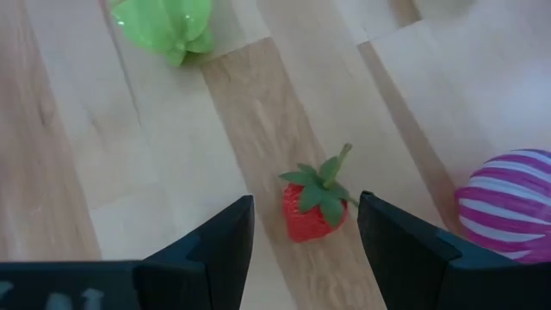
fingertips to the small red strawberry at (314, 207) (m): 0.014
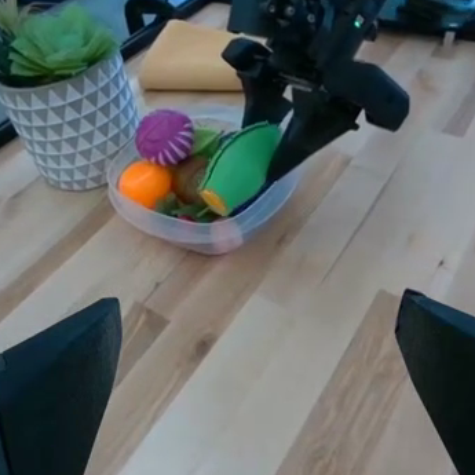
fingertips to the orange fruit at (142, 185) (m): 0.325
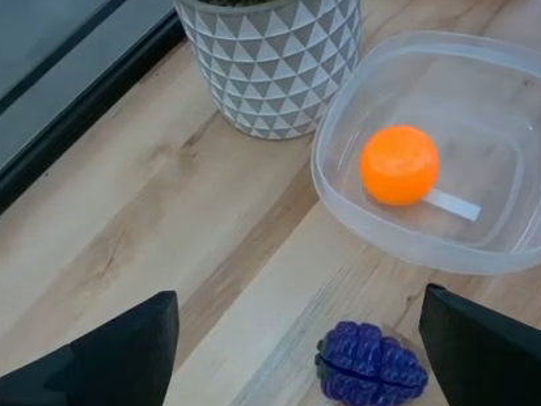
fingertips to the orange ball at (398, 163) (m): 0.197
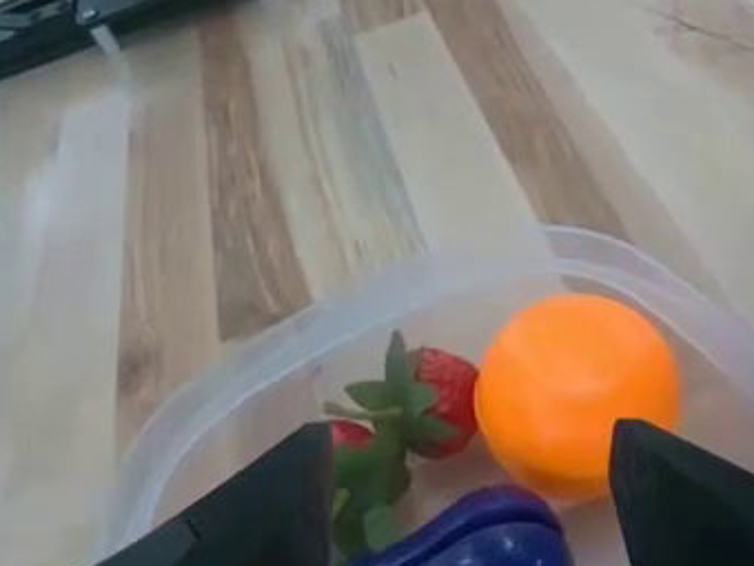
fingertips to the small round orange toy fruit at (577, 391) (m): 0.066
